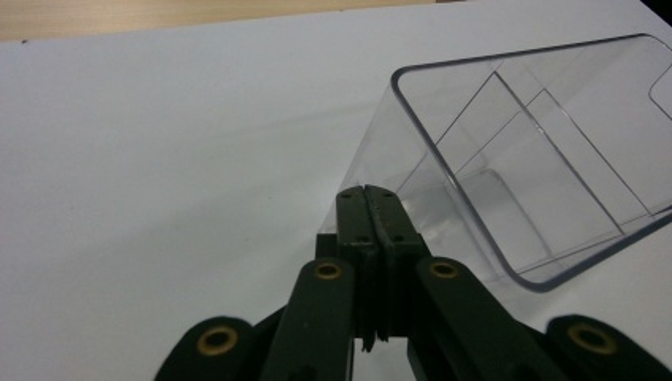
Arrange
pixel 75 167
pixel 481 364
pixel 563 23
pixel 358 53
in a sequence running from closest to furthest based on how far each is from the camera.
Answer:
pixel 481 364 < pixel 75 167 < pixel 358 53 < pixel 563 23

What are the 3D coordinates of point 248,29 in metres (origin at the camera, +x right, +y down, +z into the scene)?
(-0.060, -0.111, 0.236)

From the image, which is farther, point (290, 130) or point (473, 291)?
point (290, 130)

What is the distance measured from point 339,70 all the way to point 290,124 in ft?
0.205

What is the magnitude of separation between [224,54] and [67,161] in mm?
109

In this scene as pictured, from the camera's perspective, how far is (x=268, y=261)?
0.527 feet

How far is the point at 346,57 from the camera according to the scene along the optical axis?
245 millimetres

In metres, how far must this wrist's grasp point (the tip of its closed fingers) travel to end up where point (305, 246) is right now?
0.065

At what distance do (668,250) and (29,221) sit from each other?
0.362 metres

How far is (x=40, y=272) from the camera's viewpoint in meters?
0.136

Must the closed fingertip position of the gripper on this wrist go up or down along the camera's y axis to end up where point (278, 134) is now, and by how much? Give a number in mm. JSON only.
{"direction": "up", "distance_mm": 39}

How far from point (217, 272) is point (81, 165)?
0.083 m

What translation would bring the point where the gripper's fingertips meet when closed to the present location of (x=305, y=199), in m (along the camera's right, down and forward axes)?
(-0.026, -0.002, 0.069)

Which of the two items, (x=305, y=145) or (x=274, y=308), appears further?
(x=305, y=145)

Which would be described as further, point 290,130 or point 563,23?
point 563,23

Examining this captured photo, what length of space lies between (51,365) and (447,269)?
143 mm

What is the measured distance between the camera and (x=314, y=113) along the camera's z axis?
0.696ft

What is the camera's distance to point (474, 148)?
0.194m

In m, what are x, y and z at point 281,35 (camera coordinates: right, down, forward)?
(-0.037, -0.108, 0.241)

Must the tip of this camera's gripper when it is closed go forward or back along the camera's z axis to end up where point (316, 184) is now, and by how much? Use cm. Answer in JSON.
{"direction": "forward", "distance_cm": 7.5}

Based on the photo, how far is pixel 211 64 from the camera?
0.213 meters

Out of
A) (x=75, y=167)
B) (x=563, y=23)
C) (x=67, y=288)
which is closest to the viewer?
(x=67, y=288)

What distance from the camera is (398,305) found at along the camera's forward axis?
2.95 inches

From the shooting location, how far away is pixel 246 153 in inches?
7.36

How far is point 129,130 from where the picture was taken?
0.176 metres

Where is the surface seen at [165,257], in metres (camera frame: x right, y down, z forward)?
(-0.074, 0.030, 0.150)

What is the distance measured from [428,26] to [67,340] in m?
0.312
